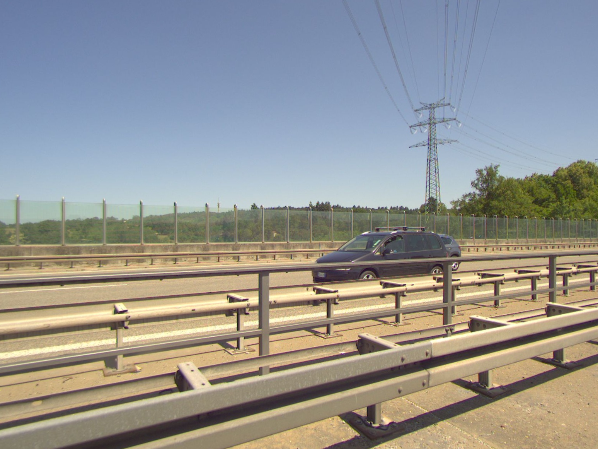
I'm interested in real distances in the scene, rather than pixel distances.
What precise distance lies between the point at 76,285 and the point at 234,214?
14219 millimetres

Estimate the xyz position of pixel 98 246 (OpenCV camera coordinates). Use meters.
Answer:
(-11.13, 1.17, 20.66)

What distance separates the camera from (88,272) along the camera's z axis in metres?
15.6

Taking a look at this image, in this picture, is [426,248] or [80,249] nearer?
[426,248]

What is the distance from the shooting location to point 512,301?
757cm

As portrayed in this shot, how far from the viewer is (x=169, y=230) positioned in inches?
903

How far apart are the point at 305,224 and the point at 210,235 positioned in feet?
25.0

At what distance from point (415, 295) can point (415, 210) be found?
27.6 meters

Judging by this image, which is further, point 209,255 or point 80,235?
point 209,255

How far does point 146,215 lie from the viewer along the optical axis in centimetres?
2218

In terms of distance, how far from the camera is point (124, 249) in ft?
70.1

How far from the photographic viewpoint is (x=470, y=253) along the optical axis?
15.7 ft

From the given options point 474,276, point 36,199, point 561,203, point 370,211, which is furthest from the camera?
point 561,203

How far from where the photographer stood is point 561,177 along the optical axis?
269 feet

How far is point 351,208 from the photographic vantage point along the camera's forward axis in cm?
3084

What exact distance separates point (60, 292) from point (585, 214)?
252ft

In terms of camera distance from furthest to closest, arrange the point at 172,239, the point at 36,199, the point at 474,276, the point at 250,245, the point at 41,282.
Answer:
the point at 250,245 → the point at 172,239 → the point at 36,199 → the point at 41,282 → the point at 474,276

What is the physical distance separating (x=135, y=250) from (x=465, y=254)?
63.9 feet

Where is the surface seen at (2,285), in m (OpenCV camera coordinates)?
(-9.17, 1.82, 11.42)

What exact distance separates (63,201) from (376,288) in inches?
787

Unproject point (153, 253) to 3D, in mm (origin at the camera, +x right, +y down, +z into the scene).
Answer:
(-8235, 1565, 21198)

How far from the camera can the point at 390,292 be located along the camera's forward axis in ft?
20.9

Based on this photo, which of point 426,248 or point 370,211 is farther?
point 370,211
